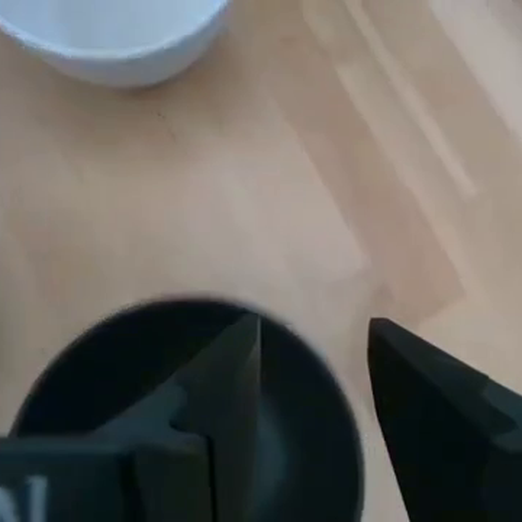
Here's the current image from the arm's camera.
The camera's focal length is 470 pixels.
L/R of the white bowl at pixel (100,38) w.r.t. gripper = left
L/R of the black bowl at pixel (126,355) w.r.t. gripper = left
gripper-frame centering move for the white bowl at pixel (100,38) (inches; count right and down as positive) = (-5, -3)
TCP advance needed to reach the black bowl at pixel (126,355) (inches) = 4
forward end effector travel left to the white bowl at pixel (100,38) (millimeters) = 250
